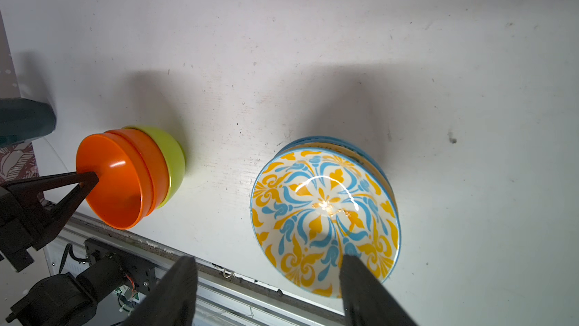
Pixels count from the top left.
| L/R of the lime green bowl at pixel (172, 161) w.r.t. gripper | left |
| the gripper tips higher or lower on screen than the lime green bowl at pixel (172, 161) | lower |
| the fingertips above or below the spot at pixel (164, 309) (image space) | above |
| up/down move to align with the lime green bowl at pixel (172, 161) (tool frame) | down by 0.073m |
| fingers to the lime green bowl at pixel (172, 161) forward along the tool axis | 0.191m |
